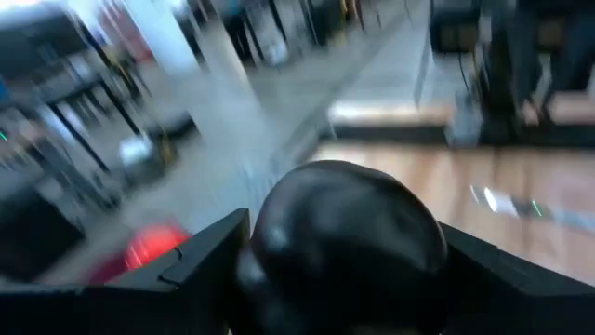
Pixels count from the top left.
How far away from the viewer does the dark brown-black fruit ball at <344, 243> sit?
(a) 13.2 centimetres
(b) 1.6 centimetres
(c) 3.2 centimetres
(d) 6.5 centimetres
(d) 6.5 centimetres
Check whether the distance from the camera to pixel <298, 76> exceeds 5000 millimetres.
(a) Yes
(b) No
(b) No
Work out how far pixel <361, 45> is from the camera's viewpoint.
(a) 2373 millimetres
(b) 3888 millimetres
(b) 3888 millimetres
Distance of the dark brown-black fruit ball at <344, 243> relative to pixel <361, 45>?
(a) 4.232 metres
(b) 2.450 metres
(a) 4.232 metres
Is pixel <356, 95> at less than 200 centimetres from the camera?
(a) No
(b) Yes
(a) No
